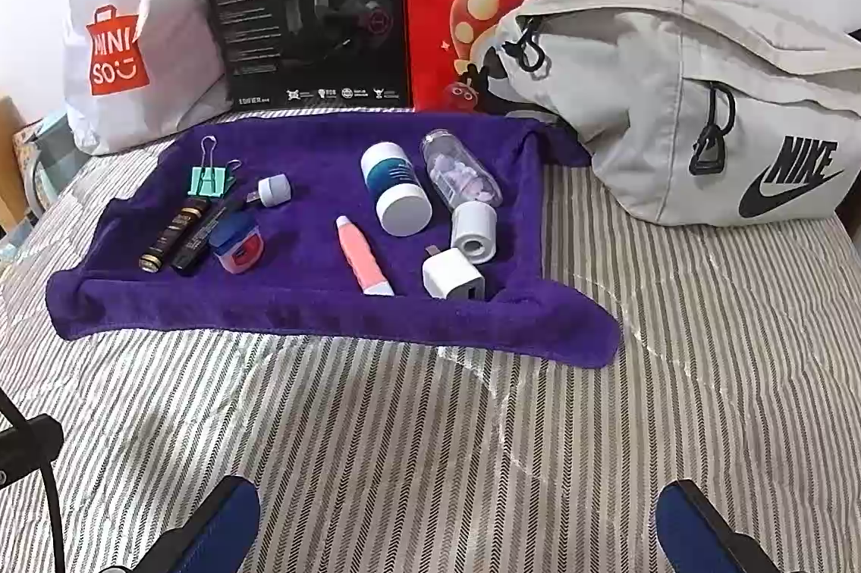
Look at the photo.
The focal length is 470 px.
**In terms of depth, which comes first from the camera: the purple fleece towel @ column 269, row 147 or the grey Nike waist bag?**
the grey Nike waist bag

**Depth reading at the white-capped blue bottle? A rough figure will do.**
298 mm

**check: width of the white-capped blue bottle < 15 mm? Return a boolean.**
false

